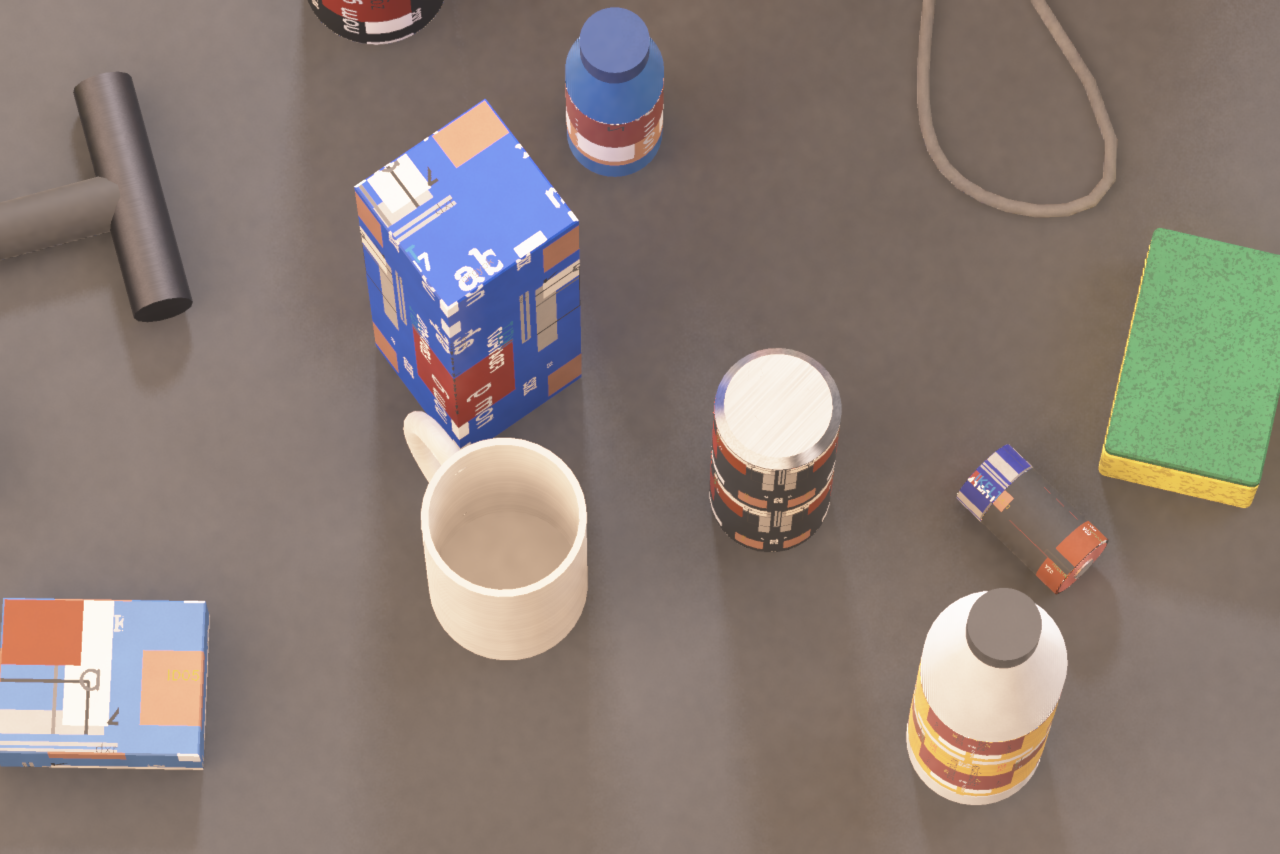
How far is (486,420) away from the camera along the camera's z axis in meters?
2.368

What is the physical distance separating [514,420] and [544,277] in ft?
0.539

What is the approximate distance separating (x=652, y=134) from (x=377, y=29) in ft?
0.440

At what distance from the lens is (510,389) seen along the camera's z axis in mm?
2352

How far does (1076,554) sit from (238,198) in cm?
40.8

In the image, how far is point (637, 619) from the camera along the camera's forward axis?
2.375 metres

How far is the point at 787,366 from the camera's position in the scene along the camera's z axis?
7.444ft

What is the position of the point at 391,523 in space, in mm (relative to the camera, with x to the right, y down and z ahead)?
(-109, 42, 2388)

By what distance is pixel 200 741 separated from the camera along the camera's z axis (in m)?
2.335

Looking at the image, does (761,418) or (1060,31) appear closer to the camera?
(761,418)

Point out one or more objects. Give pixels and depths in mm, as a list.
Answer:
- box (103, 683): 2339 mm
- battery (1032, 519): 2356 mm

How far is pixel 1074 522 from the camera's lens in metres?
2.357

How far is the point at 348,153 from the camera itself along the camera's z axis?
8.000 feet

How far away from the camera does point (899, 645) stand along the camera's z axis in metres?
2.372

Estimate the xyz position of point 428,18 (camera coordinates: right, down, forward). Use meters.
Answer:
(-0.095, -0.183, 2.447)

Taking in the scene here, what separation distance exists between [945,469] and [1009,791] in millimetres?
150
